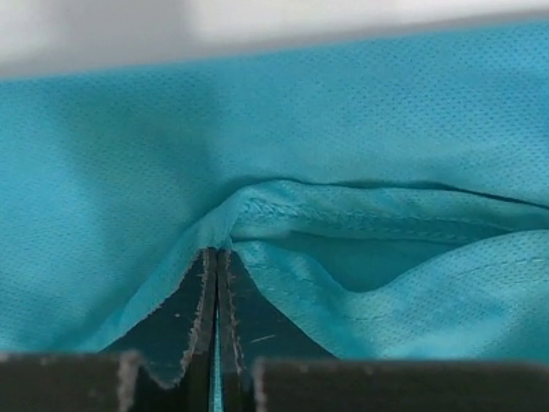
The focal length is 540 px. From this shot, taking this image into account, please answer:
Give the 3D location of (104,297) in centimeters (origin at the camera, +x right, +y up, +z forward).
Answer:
(-5.4, -2.9, 16.6)

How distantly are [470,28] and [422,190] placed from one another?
0.045 metres

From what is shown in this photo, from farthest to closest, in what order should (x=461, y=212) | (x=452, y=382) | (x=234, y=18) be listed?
(x=461, y=212) → (x=234, y=18) → (x=452, y=382)

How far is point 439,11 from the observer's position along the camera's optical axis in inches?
5.83

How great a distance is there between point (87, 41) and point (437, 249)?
117 mm

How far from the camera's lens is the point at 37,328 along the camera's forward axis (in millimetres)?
168

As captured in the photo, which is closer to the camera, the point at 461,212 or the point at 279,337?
the point at 279,337

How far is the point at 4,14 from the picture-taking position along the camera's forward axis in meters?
0.131

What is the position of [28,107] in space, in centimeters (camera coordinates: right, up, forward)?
(-6.7, 2.7, 13.9)

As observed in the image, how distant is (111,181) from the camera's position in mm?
152

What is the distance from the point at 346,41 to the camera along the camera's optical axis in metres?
0.145

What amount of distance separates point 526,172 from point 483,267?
0.030m

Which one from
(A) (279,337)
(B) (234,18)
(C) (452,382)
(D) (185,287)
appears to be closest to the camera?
(C) (452,382)

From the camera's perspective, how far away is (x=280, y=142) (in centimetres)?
15.1

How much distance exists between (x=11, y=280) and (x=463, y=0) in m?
0.154

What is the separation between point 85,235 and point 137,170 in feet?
0.086

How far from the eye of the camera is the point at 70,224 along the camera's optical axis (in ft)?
0.509

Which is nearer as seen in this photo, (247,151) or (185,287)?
(185,287)

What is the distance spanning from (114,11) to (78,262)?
75 millimetres

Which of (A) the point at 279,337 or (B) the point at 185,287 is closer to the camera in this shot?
(A) the point at 279,337

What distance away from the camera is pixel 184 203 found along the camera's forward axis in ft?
0.517

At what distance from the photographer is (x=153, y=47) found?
0.461 feet

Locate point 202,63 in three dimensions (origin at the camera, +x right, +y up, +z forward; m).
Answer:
(-0.019, 0.038, 0.141)
